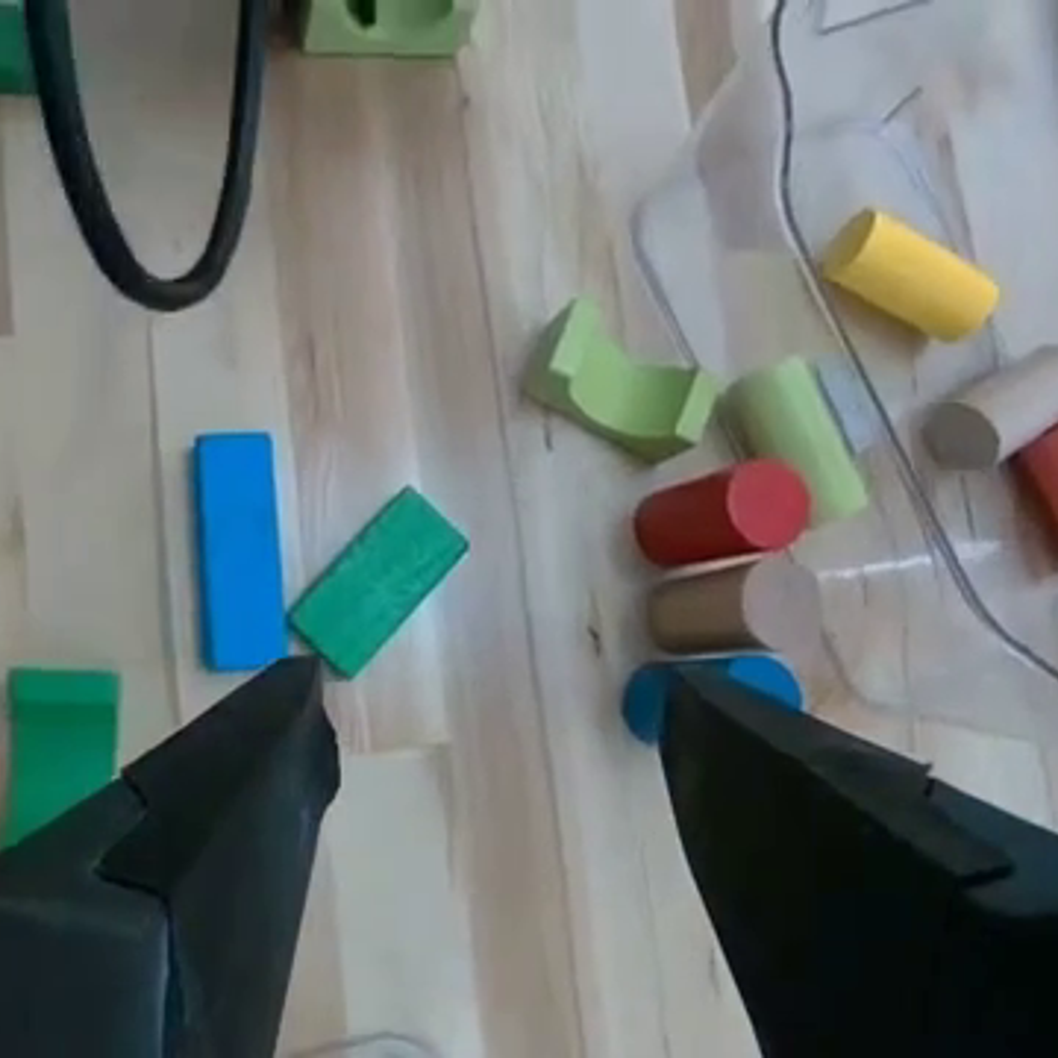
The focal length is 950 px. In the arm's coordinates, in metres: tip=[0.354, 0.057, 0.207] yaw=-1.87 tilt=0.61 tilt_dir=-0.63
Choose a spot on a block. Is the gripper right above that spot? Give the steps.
Block: pixel (377, 583)
Where the gripper would land: (300, 728)
Offset right in the image ~ 0.022 m
Offset up in the image ~ 0.045 m
Image right, in the arm's axes = (cos(yaw), sin(yaw)) = (cos(-1.87), sin(-1.87)) = (-0.295, -0.956)
Image up, in the arm's axes = (-sin(yaw), cos(yaw)) = (0.956, -0.295)
Move = offset right * image right + offset up * image up = 0.022 * (-0.295, -0.956) + 0.045 * (0.956, -0.295) = (0.037, -0.034) m
Goal = tip + move = (0.354, 0.057) + (0.037, -0.034) = (0.391, 0.023) m
Length of the move = sqrt(0.037**2 + (-0.034)**2) = 0.050 m
Lined up (within 0.02 m)? 0.050 >= 0.02, so no
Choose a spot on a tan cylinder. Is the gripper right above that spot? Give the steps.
Tan cylinder: pixel (742, 606)
Where the gripper would land: (300, 728)
Offset right in the image ~ 0.126 m
Offset up in the image ~ 0.035 m
Image right, in the arm's axes = (cos(yaw), sin(yaw)) = (cos(-1.87), sin(-1.87)) = (-0.295, -0.956)
Image up, in the arm's axes = (-sin(yaw), cos(yaw)) = (0.956, -0.295)
Move = offset right * image right + offset up * image up = 0.126 * (-0.295, -0.956) + 0.035 * (0.956, -0.295) = (-0.004, -0.131) m
Goal = tip + move = (0.354, 0.057) + (-0.004, -0.131) = (0.350, -0.074) m
Length of the move = sqrt((-0.004)**2 + (-0.131)**2) = 0.131 m
Lined up (within 0.02 m)? 0.131 >= 0.02, so no
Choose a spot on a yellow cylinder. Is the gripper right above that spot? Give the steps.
Yellow cylinder: pixel (906, 274)
Where the gripper would land: (300, 728)
Offset right in the image ~ 0.225 m
Offset up in the image ~ 0.170 m
Image right, in the arm's axes = (cos(yaw), sin(yaw)) = (cos(-1.87), sin(-1.87)) = (-0.295, -0.956)
Image up, in the arm's axes = (-sin(yaw), cos(yaw)) = (0.956, -0.295)
Move = offset right * image right + offset up * image up = 0.225 * (-0.295, -0.956) + 0.170 * (0.956, -0.295) = (0.096, -0.265) m
Goal = tip + move = (0.354, 0.057) + (0.096, -0.265) = (0.450, -0.208) m
Length of the move = sqrt(0.096**2 + (-0.265)**2) = 0.282 m
Lined up (within 0.02 m)? 0.282 >= 0.02, so no
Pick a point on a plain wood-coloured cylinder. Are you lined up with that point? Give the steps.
Plain wood-coloured cylinder: pixel (977, 427)
Where the gripper would land: (300, 728)
Offset right in the image ~ 0.256 m
Offset up in the image ~ 0.113 m
Image right, in the arm's axes = (cos(yaw), sin(yaw)) = (cos(-1.87), sin(-1.87)) = (-0.295, -0.956)
Image up, in the arm's axes = (-sin(yaw), cos(yaw)) = (0.956, -0.295)
Move = offset right * image right + offset up * image up = 0.256 * (-0.295, -0.956) + 0.113 * (0.956, -0.295) = (0.033, -0.278) m
Goal = tip + move = (0.354, 0.057) + (0.033, -0.278) = (0.387, -0.221) m
Length of the move = sqrt(0.033**2 + (-0.278)**2) = 0.280 m
Lined up (within 0.02 m)? 0.280 >= 0.02, so no
